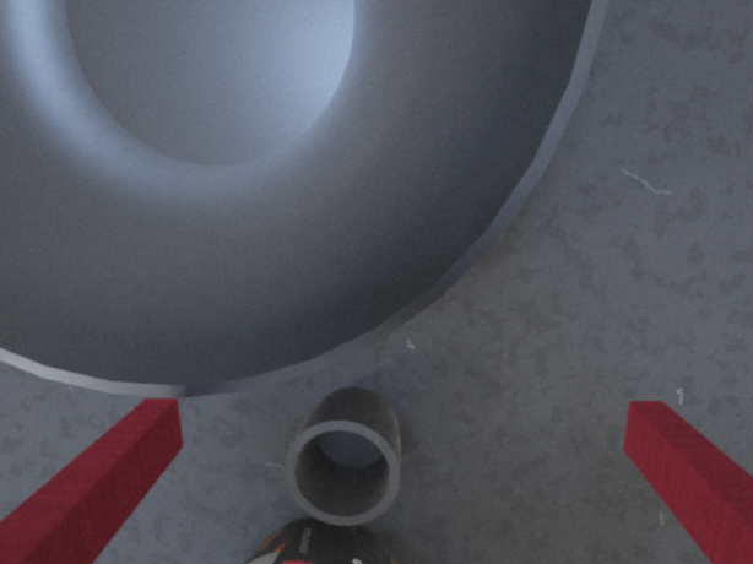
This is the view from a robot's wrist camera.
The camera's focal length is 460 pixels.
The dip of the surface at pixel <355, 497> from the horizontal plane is 87 deg.
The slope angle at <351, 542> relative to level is 75 deg.
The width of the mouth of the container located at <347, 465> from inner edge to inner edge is 3 cm.
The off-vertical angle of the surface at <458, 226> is 30 deg.
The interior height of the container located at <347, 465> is 2 cm.
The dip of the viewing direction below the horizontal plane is 77 deg.
